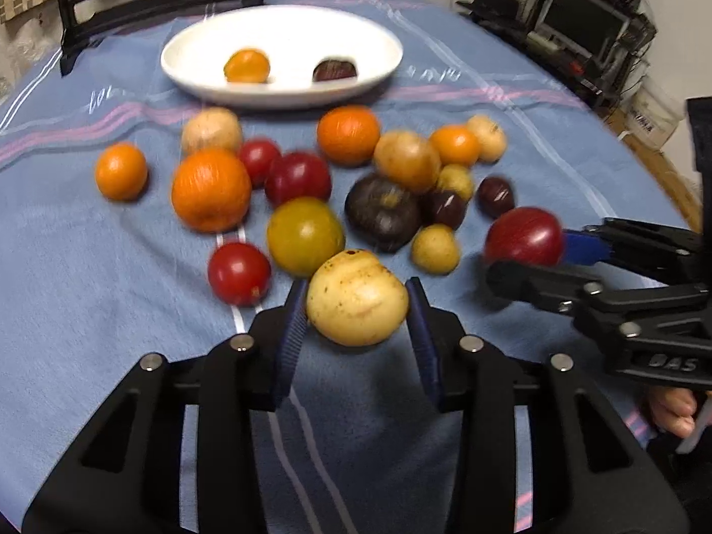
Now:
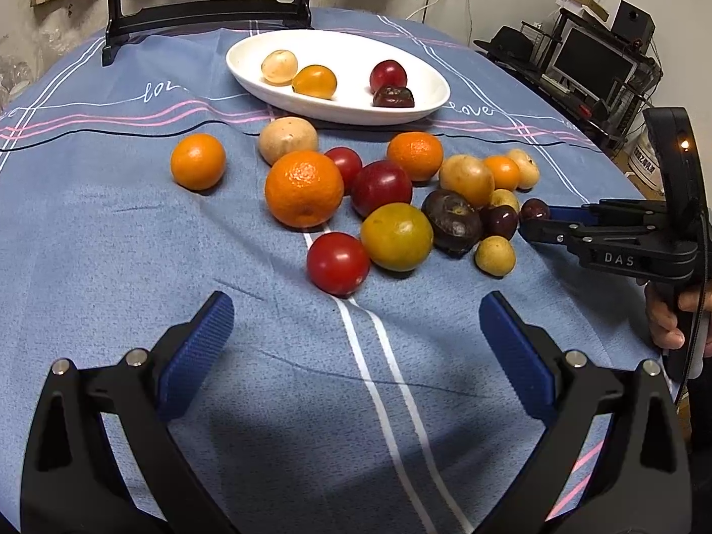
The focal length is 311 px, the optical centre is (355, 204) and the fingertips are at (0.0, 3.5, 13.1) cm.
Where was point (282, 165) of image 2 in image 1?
[181, 170]
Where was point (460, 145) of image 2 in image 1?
[414, 116]
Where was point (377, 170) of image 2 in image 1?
[289, 161]
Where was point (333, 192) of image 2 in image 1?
[231, 195]
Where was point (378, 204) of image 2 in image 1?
[287, 200]
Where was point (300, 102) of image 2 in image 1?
[224, 92]
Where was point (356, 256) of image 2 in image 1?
[250, 265]
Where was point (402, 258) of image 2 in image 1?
[301, 264]
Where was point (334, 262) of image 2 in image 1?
[229, 271]
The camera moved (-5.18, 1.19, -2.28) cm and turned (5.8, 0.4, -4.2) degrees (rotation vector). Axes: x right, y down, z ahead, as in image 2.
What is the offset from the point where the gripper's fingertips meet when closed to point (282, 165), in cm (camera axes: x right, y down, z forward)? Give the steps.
Match in image 1: (181, 170)
Lens distortion: too large to triangulate
Depth by eye ≈ 16.7 cm
Right of the camera = (x − centre x) × depth / focal length = (282 − 355) × 16.7 / 311 = -3.9 cm
Down from the camera = (y − centre y) × depth / focal length = (165 − 204) × 16.7 / 311 = -2.1 cm
From the fingertips = (right, down, depth) − fingertips = (-3.9, -2.1, 16.7) − (0.0, 3.5, 13.1) = (-3.9, -5.6, 3.6) cm
Would closing now pinch that exact spot? no
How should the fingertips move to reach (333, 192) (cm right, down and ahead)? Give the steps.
Match in image 1: (231, 195)
Lens distortion: small
With the camera's turn undone = (231, 195) rotated by (-5.8, -0.4, 4.2) degrees = (228, 217)
Parallax in x = 228 − 333 = -105 px
Pixels from centre = 228 − 355 = -127 px
Depth = (focal length × move right − pixels from centre × move ahead) / parallax = (311 × (-5.18) − (-127) × (-2.28)) / (-105) = (-1610.98 − 289.56) / (-105) = -1900.54 / (-105) = 18.1 cm
Right of the camera = (x − centre x) × depth / focal length = (333 − 355) × 18.1 / 311 = -1.3 cm
Down from the camera = (y − centre y) × depth / focal length = (192 − 204) × 18.1 / 311 = -0.7 cm
From the fingertips = (right, down, depth) − fingertips = (-1.3, -0.7, 18.1) − (0.0, 3.5, 13.1) = (-1.3, -4.2, 5.0) cm
Would closing now pinch that exact spot? no
